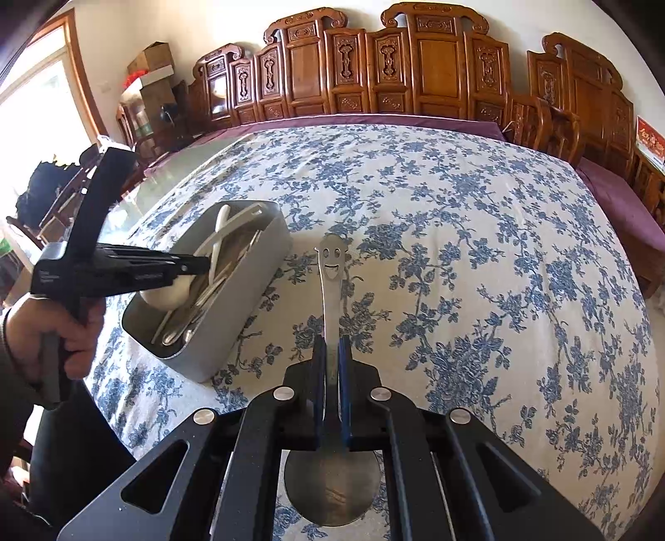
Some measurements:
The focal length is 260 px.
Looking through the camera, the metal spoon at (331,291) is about 5.6 in away.
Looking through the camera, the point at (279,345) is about 8.9 in away.
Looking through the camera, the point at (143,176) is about 53.4 in away.
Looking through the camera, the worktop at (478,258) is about 9.9 in away.
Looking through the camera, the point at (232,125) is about 56.9 in away.
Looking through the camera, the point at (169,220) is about 16.7 in away.
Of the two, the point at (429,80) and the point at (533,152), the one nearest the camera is the point at (533,152).
